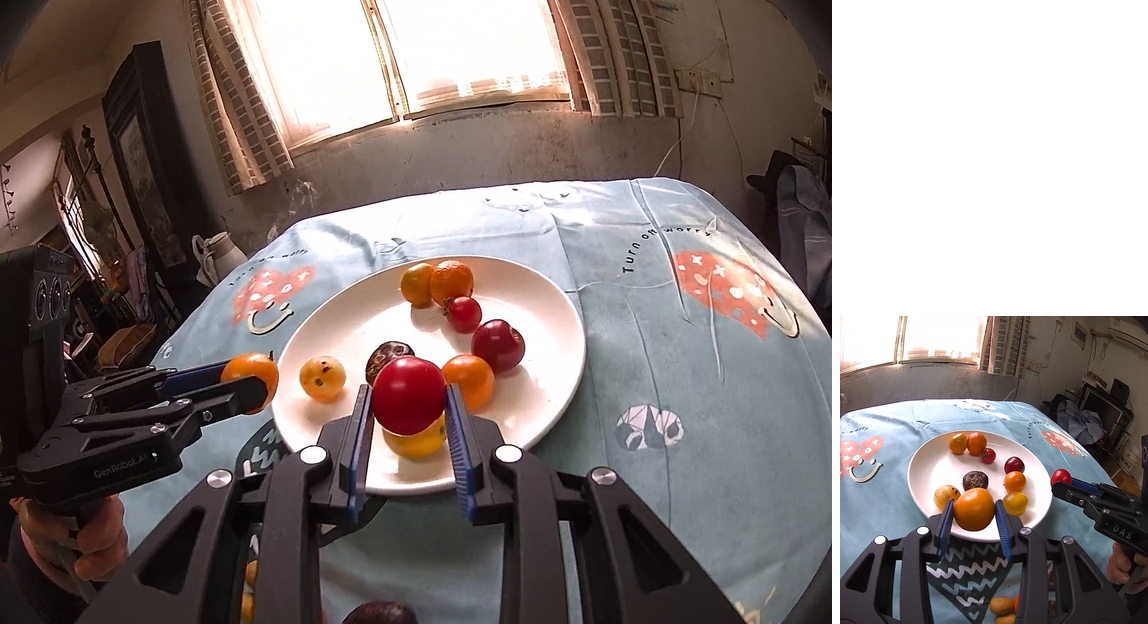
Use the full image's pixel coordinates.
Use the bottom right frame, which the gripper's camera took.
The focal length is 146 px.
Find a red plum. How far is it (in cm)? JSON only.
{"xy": [1014, 464], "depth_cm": 25.9}
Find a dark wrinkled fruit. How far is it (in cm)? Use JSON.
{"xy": [975, 480], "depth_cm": 23.2}
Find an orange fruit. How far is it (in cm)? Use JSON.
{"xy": [974, 509], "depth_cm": 10.8}
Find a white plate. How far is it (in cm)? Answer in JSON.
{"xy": [931, 468], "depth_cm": 26.2}
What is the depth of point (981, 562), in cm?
15.8
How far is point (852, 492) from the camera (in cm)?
18.7
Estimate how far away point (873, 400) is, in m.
0.763
